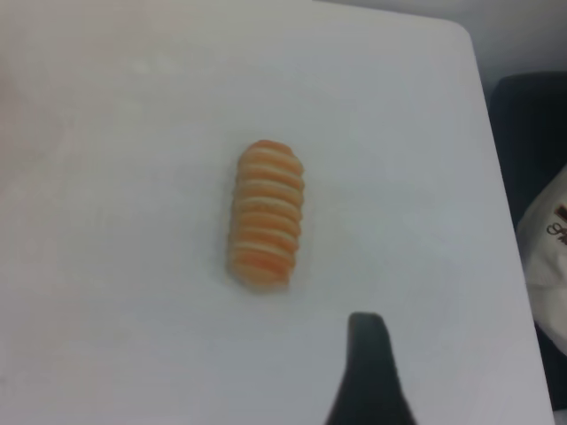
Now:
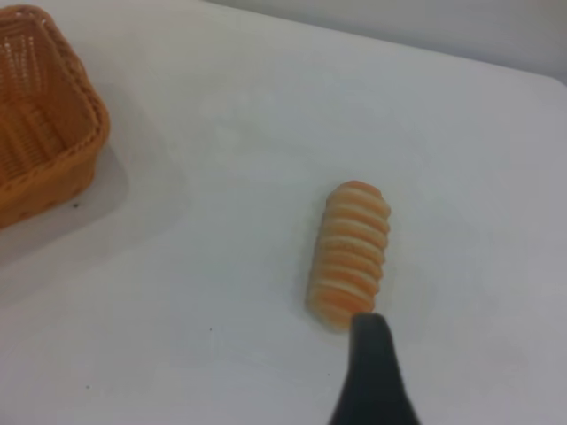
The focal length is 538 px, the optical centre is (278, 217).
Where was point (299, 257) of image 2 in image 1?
[216, 223]
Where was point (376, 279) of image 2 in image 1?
[294, 236]
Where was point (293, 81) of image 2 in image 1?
[193, 41]
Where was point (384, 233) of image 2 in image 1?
[299, 190]
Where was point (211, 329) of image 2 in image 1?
[131, 307]
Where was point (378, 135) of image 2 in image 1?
[286, 93]
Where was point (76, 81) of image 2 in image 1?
out of view
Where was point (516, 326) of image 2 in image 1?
[430, 265]
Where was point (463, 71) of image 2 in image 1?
[364, 21]
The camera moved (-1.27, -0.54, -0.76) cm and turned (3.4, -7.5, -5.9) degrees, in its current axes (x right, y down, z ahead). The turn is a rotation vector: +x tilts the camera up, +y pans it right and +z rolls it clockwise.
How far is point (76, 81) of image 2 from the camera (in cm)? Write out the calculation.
In image 1: out of view, so can't triangulate
Depth ≈ 46.5 cm
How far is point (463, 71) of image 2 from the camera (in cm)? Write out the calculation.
In image 1: (364, 21)
Lens distortion: small
Without the rotation = (364, 21) rotated by (-3.4, 7.5, 5.9) degrees = (454, 64)
Parallax in x = 454 - 463 = -9 px, too small to triangulate
Depth ≈ 66.2 cm
